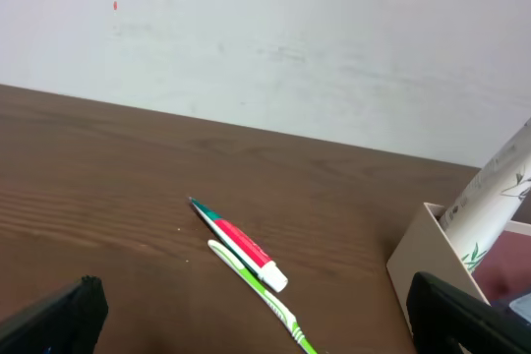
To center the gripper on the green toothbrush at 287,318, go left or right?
My answer: right.

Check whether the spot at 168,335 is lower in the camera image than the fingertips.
Yes.

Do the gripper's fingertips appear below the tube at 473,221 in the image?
Yes.

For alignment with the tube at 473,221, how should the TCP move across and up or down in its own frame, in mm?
It's 189 millimetres to the right and 78 millimetres down in the gripper's frame.

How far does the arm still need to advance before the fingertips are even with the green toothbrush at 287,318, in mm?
Something like 121 millimetres.

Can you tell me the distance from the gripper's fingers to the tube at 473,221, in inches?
10.1 inches.

